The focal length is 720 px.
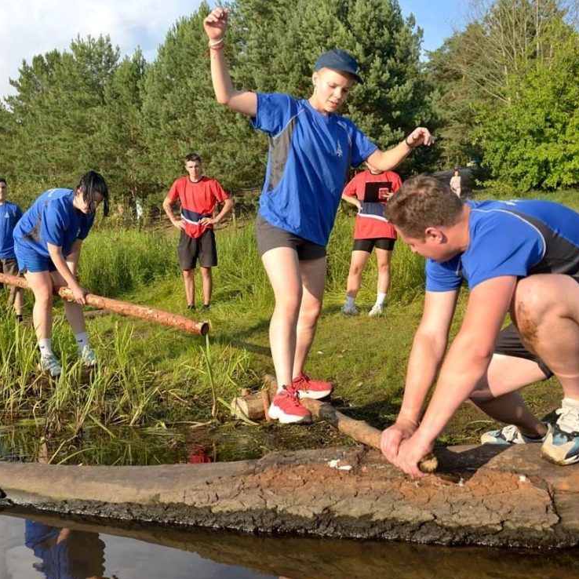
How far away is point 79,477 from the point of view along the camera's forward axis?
3.49 m

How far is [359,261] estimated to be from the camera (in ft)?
27.5

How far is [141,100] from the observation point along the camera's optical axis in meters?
33.0

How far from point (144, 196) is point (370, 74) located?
49.4 feet

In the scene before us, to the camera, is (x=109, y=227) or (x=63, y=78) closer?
(x=109, y=227)

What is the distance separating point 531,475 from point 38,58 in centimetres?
4691

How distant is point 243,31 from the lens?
25.1 m

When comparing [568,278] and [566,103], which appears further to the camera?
[566,103]

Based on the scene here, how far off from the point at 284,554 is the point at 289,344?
4.50 ft

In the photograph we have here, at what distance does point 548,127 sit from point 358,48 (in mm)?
7633

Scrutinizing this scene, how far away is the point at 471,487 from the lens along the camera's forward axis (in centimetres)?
303

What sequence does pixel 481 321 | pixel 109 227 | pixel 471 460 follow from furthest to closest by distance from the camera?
1. pixel 109 227
2. pixel 471 460
3. pixel 481 321

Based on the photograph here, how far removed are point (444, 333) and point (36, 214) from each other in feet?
13.4

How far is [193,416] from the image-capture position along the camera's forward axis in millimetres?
5112

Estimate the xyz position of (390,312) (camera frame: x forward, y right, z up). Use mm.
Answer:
(8154, 1139, -261)

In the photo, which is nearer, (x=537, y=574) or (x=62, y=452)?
(x=537, y=574)

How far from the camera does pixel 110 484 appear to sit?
3.42m

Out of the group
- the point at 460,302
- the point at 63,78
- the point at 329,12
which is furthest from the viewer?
the point at 63,78

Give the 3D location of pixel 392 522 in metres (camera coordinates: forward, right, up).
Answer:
(3.05, 0.44, -0.98)

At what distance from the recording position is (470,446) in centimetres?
339

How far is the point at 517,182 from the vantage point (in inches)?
970

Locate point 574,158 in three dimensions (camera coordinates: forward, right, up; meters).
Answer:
(23.00, 9.08, 4.18)

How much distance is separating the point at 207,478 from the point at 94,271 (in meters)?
8.55
